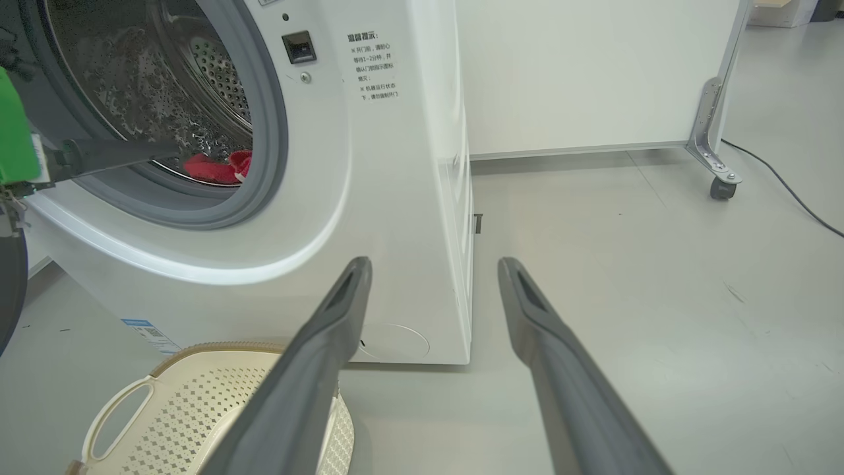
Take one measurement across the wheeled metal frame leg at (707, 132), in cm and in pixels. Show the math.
Actual size ≈ 23.7 cm
Edge pixels: (701, 96), (720, 198)
Size in pixels = √((720 - 701)² + (198 - 96)²) = 104 px
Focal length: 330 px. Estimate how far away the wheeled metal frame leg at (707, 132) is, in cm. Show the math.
Depth = focal length × actual size / size in pixels = 330 × 23.7 / 104 = 75.2 cm
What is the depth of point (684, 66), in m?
0.68
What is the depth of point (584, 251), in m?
0.65
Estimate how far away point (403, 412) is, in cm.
45.3
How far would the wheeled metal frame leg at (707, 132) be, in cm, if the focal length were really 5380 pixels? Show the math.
Depth = focal length × actual size / size in pixels = 5380 × 23.7 / 104 = 1226.0 cm
